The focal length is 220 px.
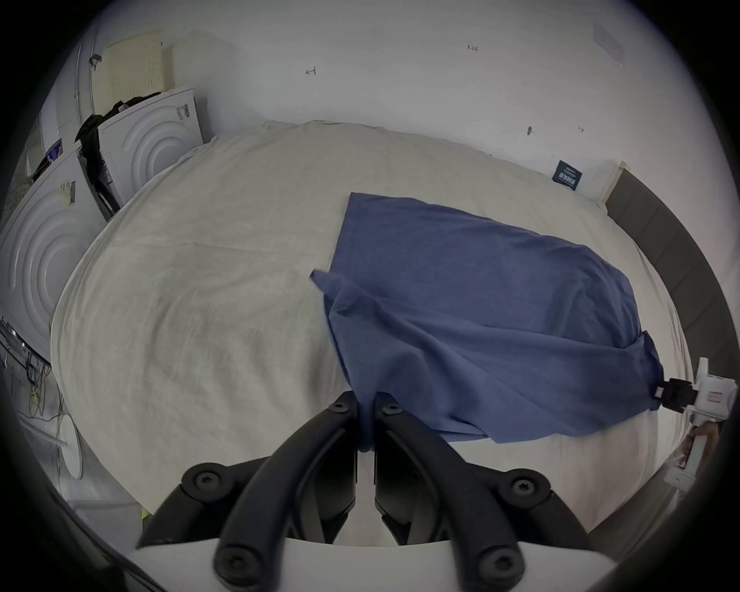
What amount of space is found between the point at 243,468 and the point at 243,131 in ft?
3.667

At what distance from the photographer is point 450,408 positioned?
0.151 metres

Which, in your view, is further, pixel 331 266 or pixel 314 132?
pixel 314 132

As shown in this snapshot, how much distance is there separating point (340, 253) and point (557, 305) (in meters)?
0.294

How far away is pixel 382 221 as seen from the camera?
11.45 inches

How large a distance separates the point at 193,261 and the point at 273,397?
0.217 m

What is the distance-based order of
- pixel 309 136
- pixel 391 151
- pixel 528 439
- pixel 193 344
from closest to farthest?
pixel 528 439
pixel 193 344
pixel 391 151
pixel 309 136

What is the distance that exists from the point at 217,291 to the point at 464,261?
0.292m

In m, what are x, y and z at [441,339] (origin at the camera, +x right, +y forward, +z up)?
(0.063, 0.187, -0.038)

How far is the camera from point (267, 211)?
29.5cm

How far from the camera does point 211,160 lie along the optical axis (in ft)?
1.502

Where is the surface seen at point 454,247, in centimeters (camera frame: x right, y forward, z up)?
(11.3, 27.4, 6.7)

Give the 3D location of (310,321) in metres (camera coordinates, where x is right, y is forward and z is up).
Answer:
(-0.056, 0.199, -0.022)

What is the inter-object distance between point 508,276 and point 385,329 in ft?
0.604

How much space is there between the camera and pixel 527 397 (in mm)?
157

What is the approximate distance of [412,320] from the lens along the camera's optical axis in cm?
19.0

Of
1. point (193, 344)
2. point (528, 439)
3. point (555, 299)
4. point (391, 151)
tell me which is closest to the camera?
point (528, 439)

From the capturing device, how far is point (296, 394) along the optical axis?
160 mm

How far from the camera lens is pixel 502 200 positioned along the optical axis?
39.7cm

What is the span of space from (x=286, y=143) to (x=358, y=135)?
0.236m

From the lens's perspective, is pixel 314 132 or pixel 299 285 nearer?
pixel 299 285

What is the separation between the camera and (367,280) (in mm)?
231
